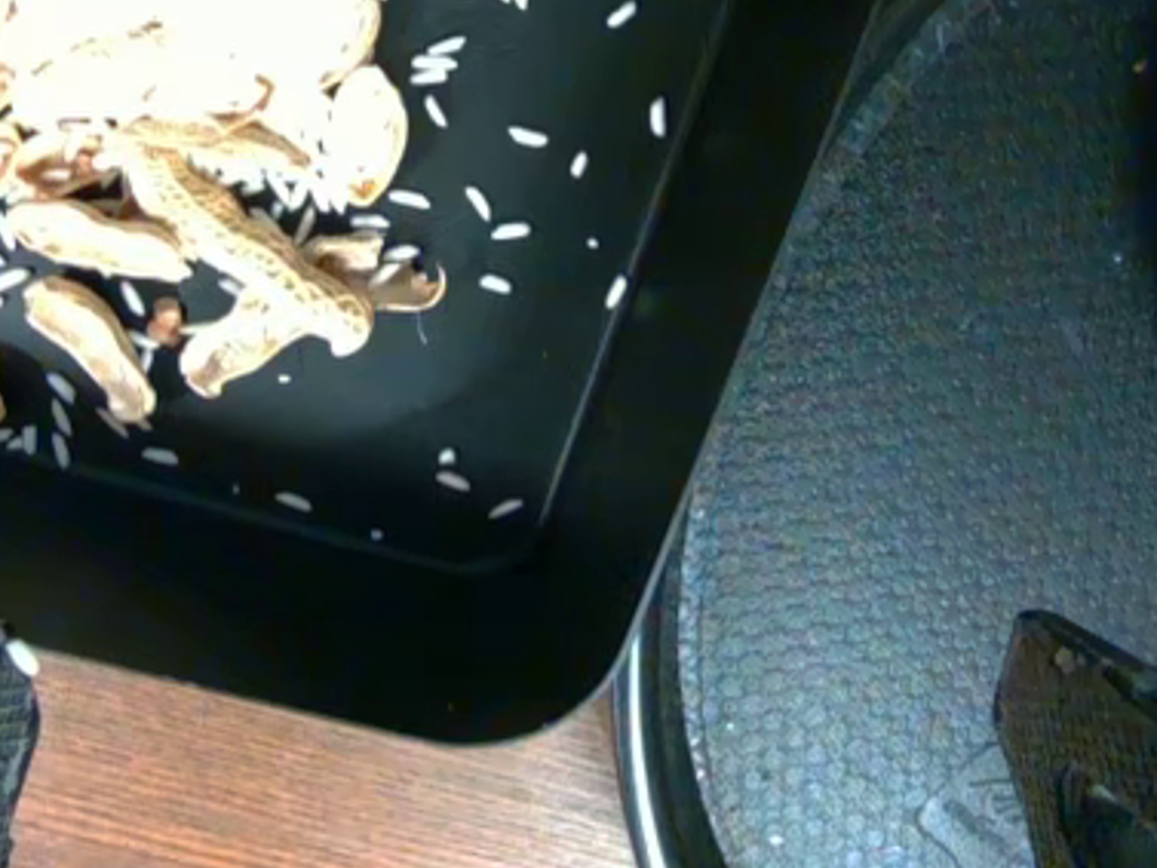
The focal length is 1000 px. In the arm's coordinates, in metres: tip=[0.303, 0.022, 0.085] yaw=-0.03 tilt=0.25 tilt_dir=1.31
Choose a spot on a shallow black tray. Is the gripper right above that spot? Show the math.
Shallow black tray: pixel (415, 614)
Where the gripper would land: (488, 398)
Offset right in the picture ≈ -0.014 m
Offset up in the picture ≈ -0.037 m
Picture right, in the arm's axes = (cos(yaw), sin(yaw)) = (cos(-0.03), sin(-0.03)) = (1.000, -0.030)
Picture up, in the arm's axes = (-sin(yaw), cos(yaw)) = (0.030, 1.000)
Move = offset right * picture right + offset up * picture up = -0.014 * (1.000, -0.030) + (-0.037) * (0.030, 1.000) = (-0.015, -0.037) m
Target = tip + move = (0.303, 0.022) + (-0.015, -0.037) = (0.288, -0.015) m
Distance to move = sqrt((-0.015)^2 + (-0.037)^2) = 0.040 m
Lined up (within 0.02 m)? 0.040 >= 0.02, so no
